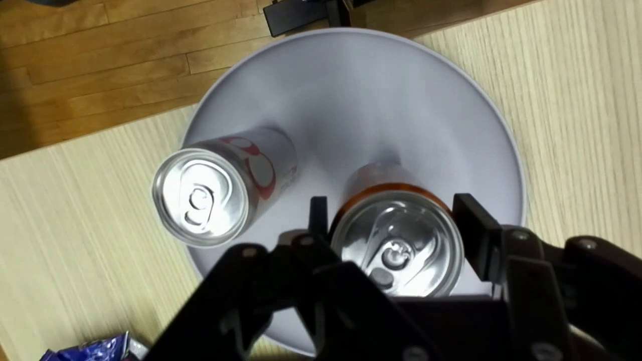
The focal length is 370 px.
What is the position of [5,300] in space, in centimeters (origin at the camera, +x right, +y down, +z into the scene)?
(-32.2, 12.5, 36.9)

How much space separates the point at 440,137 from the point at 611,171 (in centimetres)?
12.2

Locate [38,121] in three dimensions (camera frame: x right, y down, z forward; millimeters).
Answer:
(-891, -171, 1143)

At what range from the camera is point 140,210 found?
12.63 inches

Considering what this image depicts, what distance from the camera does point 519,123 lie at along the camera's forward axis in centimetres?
26.0

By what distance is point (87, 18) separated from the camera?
1.04 m

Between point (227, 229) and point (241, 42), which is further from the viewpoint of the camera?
point (241, 42)

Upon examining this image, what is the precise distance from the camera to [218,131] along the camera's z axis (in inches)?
11.16

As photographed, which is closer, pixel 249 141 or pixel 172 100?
pixel 249 141

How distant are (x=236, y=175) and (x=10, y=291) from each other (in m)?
0.34

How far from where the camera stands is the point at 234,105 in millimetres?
277

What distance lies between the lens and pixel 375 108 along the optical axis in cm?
26.7

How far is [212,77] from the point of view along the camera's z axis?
3.353ft

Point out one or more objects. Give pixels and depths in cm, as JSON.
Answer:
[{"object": "round plate", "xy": [381, 100], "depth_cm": 26.5}]

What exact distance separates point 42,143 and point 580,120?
1405 mm

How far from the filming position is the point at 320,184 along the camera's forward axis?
0.29 metres

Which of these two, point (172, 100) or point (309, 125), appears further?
point (172, 100)

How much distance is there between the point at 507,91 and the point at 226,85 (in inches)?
7.89
